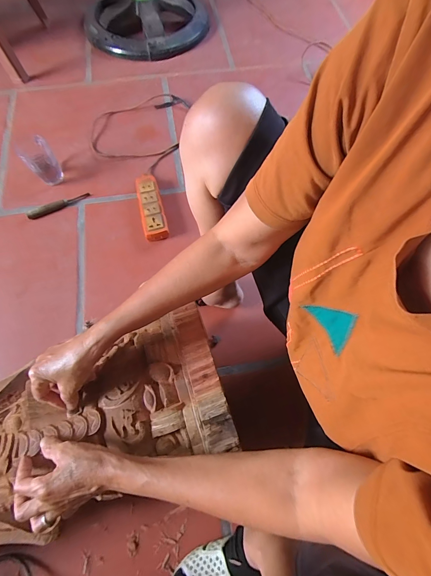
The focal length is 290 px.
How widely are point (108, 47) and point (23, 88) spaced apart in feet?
1.106

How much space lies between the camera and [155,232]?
74.8 centimetres

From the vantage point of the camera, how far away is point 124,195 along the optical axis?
84.1cm

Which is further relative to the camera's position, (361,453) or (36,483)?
(36,483)

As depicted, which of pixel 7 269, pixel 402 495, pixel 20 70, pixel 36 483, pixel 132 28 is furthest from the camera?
pixel 132 28

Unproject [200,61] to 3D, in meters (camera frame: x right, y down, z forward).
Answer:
(-0.057, -0.825, 1.048)

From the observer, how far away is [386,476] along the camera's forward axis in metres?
0.213

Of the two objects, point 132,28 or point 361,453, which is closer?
point 361,453

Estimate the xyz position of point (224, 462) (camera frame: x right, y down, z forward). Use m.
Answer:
(0.010, 0.198, 0.337)

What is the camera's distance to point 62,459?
1.191 ft

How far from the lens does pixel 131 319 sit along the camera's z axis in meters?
0.378

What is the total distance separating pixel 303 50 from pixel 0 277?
4.127ft

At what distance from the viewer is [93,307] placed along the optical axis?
0.704 m

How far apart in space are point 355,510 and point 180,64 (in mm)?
1293

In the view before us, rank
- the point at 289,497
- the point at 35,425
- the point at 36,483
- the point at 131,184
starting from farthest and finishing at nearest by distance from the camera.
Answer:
the point at 131,184
the point at 35,425
the point at 36,483
the point at 289,497

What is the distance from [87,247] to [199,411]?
55.2 centimetres

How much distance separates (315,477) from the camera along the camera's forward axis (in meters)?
0.284

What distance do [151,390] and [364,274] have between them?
334mm

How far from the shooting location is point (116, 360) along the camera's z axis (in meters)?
0.475

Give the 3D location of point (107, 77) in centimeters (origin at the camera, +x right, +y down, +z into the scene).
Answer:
(-38.4, -74.8, 102.2)

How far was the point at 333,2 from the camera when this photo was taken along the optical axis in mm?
1215

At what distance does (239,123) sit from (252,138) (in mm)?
21
